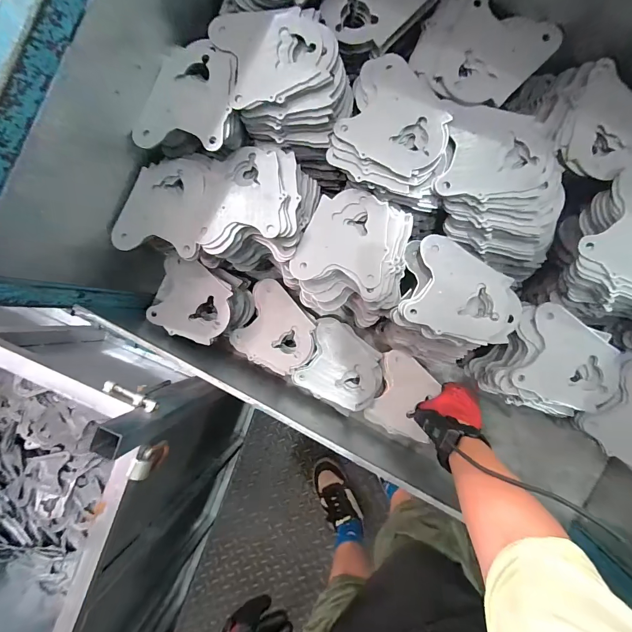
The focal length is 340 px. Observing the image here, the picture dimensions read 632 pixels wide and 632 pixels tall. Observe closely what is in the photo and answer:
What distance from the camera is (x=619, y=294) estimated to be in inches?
17.58

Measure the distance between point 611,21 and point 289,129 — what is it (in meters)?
0.496

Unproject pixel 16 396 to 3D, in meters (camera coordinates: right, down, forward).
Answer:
(-1.035, 0.280, 1.191)

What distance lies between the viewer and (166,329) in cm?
58.6

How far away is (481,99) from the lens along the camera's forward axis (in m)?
0.481

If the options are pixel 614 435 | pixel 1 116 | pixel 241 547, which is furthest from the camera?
pixel 241 547

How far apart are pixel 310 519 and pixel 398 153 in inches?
42.08

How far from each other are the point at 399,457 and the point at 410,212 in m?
0.460

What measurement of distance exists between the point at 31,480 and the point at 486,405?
1.509m

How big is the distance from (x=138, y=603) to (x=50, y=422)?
62.7cm

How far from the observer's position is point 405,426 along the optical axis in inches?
24.69

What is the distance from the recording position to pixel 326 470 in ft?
3.278

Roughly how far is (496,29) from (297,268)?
44.8cm

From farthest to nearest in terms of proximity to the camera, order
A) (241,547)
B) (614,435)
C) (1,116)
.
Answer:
(241,547), (614,435), (1,116)

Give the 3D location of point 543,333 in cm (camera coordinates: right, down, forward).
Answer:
(33.8, 2.7, 51.1)

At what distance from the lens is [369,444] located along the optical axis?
26.24 inches

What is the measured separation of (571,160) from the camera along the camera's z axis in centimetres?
47.7

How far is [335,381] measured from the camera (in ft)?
2.064

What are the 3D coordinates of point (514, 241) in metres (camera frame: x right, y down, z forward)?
(0.281, -0.106, 0.487)

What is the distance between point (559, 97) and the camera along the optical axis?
1.665 ft

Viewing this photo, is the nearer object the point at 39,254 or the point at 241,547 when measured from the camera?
the point at 39,254

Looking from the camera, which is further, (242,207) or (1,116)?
(242,207)

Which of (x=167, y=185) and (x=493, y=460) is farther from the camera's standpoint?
(x=167, y=185)
